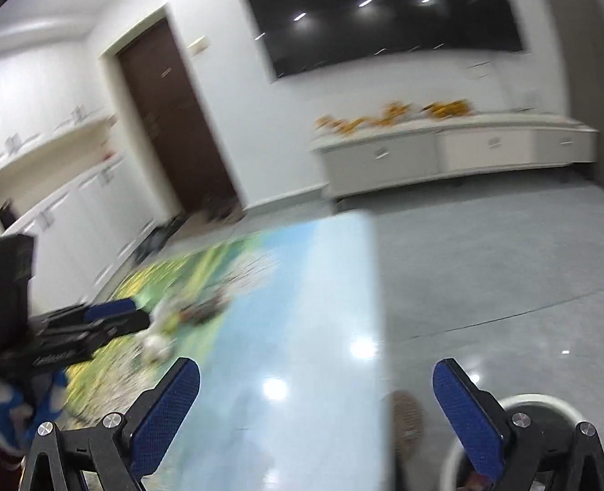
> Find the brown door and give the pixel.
(171, 115)
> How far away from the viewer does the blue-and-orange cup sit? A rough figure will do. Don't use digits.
blue-and-orange cup not visible
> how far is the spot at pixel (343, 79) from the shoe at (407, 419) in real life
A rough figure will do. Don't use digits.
one hundred sixty-one centimetres
